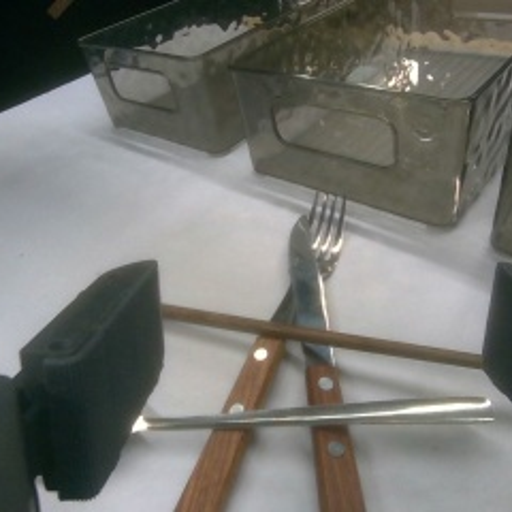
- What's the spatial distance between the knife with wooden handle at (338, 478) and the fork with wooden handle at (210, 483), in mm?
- ~45mm.
